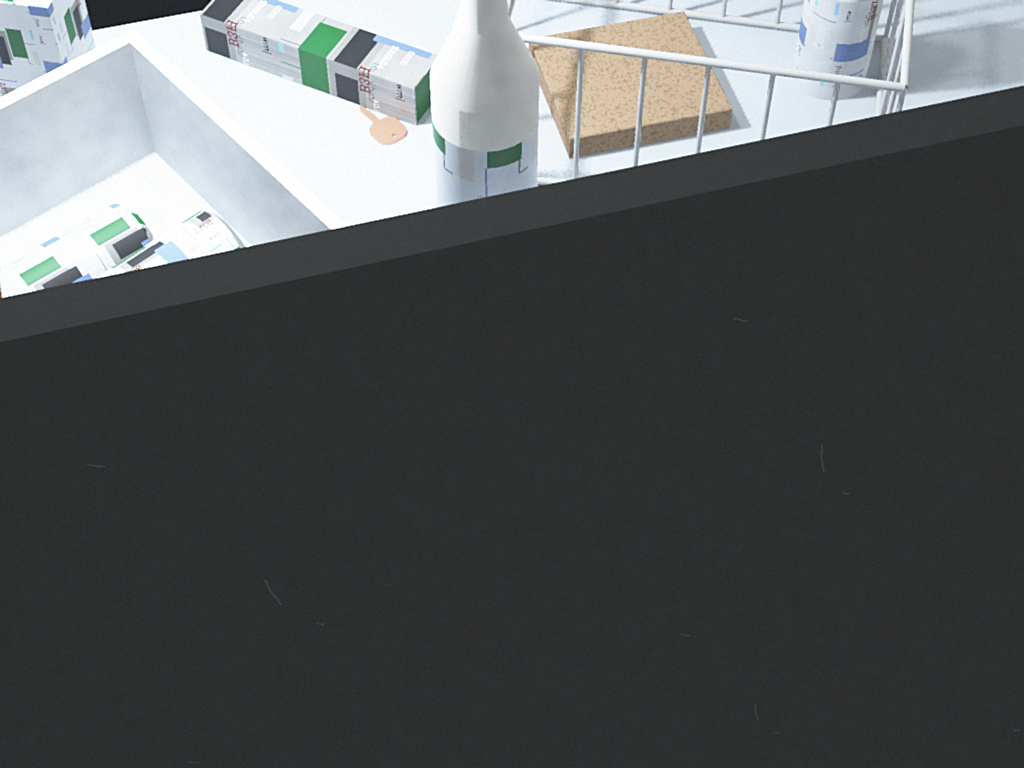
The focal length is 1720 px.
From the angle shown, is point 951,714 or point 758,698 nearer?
point 758,698

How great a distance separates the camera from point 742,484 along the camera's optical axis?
31.61 inches

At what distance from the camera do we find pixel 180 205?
4.468 ft

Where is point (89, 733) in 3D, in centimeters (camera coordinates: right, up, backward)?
(-20.0, -16.5, -81.0)

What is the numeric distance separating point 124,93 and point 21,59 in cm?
9.5

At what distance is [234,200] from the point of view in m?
1.311

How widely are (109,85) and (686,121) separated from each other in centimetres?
46.0

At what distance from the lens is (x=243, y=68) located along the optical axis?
1.463 meters

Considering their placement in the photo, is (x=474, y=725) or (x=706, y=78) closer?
(x=474, y=725)

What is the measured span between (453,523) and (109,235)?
588 mm

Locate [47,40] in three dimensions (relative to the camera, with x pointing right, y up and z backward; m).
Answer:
(-0.362, 0.268, -1.337)

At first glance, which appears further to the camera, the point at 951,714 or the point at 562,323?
the point at 951,714

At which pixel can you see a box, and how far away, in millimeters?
(322,54), 1413 millimeters

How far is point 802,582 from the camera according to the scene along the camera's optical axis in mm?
899

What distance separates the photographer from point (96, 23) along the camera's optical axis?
5.942 feet

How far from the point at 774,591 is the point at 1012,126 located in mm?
325

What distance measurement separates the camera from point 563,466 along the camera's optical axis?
747mm

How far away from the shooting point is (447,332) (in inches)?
25.66
